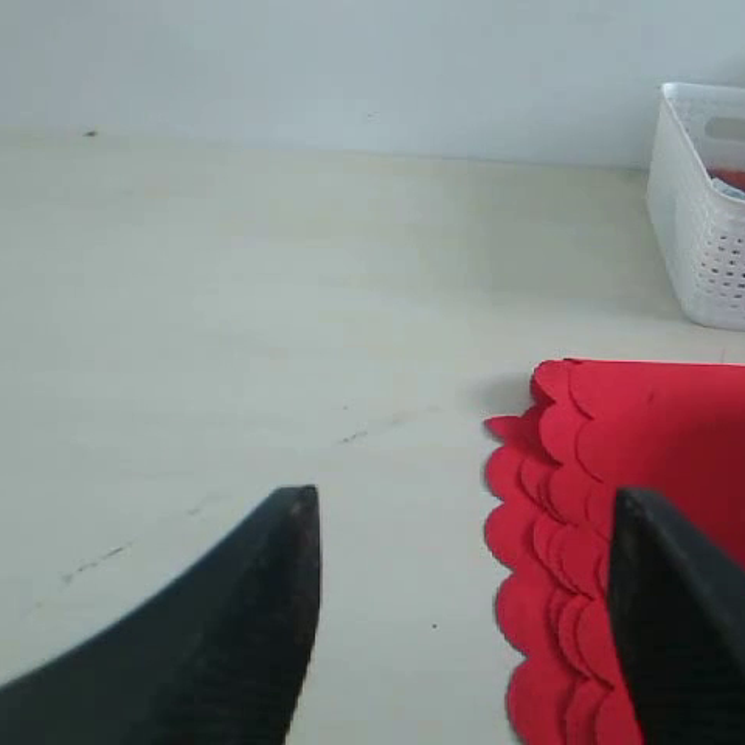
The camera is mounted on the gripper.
For alignment with the red cloth at (731, 441), the direction of travel is right.
Only counting the approach direction, the red cloth at (731, 441) is forward of the fingertip plane by 24.5 cm.
